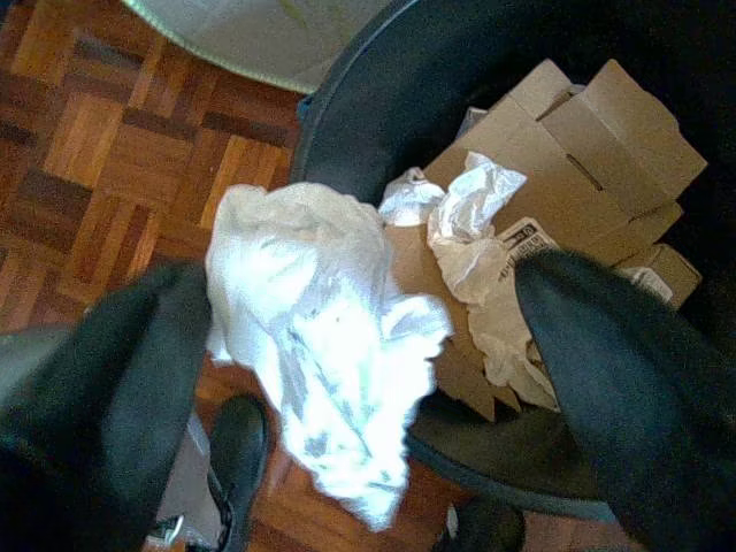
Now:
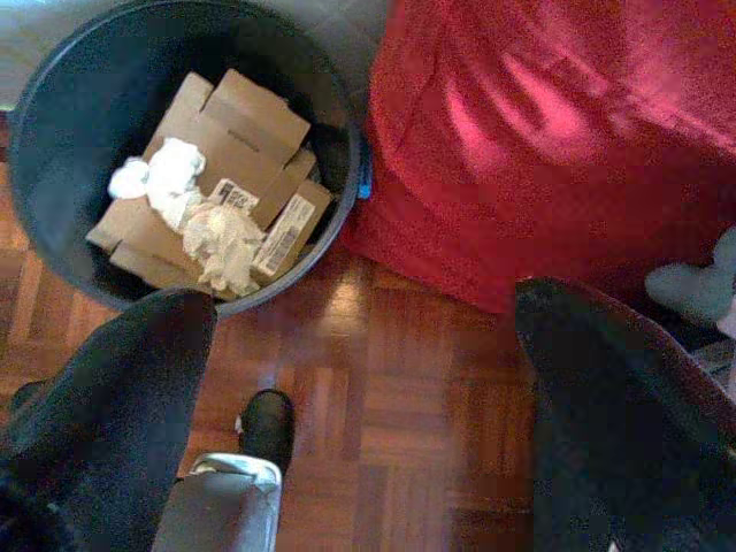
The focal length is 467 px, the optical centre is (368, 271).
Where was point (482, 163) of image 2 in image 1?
out of view
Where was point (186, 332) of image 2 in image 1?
on the gripper
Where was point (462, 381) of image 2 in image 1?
out of view
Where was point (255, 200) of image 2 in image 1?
hidden
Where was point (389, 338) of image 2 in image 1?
out of view
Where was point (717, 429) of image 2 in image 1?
on the gripper
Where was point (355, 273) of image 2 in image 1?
hidden
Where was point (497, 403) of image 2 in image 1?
out of view
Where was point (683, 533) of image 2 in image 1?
on the gripper
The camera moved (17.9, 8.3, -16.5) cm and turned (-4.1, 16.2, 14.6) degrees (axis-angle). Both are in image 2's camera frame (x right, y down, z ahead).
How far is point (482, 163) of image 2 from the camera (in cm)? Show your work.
Same point in image 1: out of view, so can't triangulate
Depth ~ 33.8 cm
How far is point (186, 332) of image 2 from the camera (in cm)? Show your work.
Same point in image 1: it moves with the camera, so can't triangulate
Depth ~ 8.8 cm
